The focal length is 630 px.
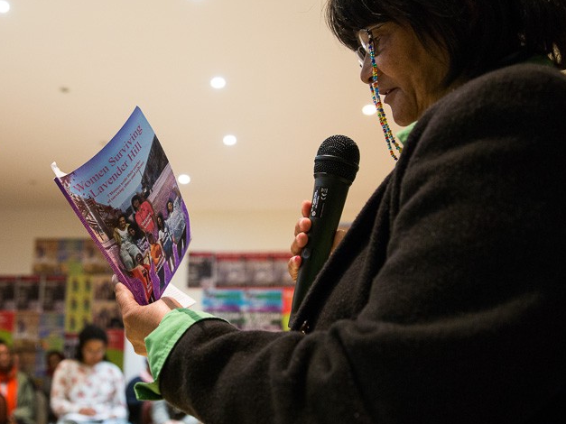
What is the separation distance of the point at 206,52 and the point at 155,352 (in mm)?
3966

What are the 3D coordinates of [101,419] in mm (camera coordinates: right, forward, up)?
(-1590, 5567, -1816)

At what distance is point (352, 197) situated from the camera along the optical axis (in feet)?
26.4

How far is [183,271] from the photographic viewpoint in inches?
321

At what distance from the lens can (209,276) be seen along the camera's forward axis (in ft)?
26.8

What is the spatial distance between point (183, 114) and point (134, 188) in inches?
184

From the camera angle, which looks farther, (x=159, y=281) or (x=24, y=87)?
(x=24, y=87)

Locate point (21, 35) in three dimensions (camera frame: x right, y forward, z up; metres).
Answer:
(-1.74, 4.21, 1.18)

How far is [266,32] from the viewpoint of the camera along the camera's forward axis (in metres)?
4.15

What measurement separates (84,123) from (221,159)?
144 cm

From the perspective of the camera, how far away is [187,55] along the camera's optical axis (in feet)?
14.6

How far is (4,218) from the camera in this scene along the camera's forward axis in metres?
8.60

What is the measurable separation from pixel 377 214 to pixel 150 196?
38cm

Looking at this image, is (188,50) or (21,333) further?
(21,333)

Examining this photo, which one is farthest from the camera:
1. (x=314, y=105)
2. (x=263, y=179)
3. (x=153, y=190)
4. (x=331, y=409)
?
(x=263, y=179)

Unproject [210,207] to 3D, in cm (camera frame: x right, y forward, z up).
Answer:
(-94, 826, 7)

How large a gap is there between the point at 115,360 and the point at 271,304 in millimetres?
2106

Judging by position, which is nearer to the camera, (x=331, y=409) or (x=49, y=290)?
(x=331, y=409)

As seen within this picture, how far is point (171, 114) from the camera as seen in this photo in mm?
5461

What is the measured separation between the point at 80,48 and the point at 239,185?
3203 mm

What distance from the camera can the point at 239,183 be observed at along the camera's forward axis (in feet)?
23.9

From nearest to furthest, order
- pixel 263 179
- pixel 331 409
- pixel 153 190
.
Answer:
pixel 331 409
pixel 153 190
pixel 263 179

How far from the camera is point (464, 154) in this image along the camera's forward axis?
0.56m
